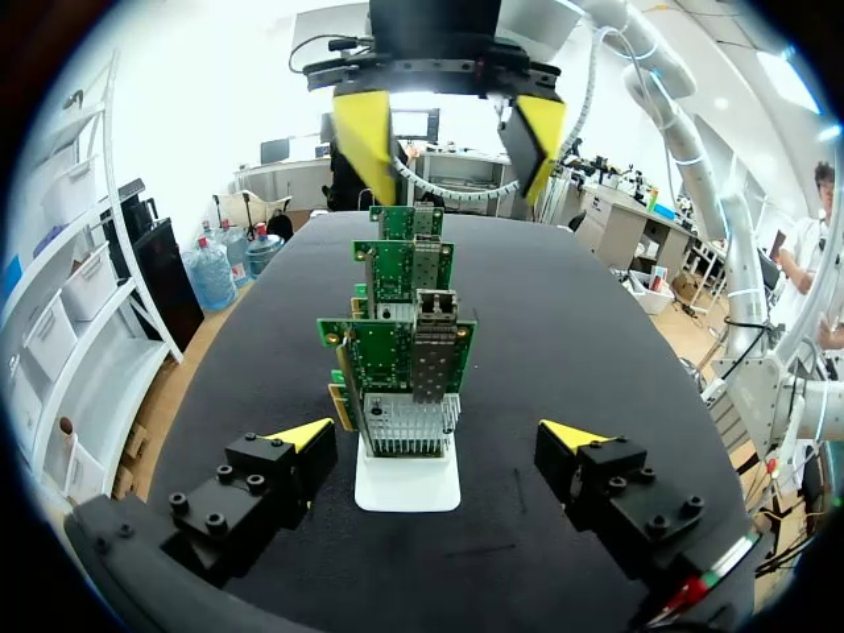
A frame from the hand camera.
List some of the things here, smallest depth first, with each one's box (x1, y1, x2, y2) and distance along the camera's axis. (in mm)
1. green circuit board: [318, 319, 476, 393]; 120 mm
2. green circuit board: [353, 240, 454, 303]; 179 mm
3. white plastic stand: [355, 438, 460, 513]; 184 mm
4. green circuit board: [369, 206, 444, 240]; 230 mm
5. beige chair: [212, 190, 291, 232]; 1507 mm
6. white desk: [576, 185, 692, 281]; 1568 mm
7. white storage bin: [629, 270, 674, 315]; 1699 mm
8. computer monitor: [260, 138, 290, 165]; 1934 mm
9. computer monitor: [392, 108, 439, 142]; 2202 mm
10. white desk: [235, 157, 332, 210]; 2635 mm

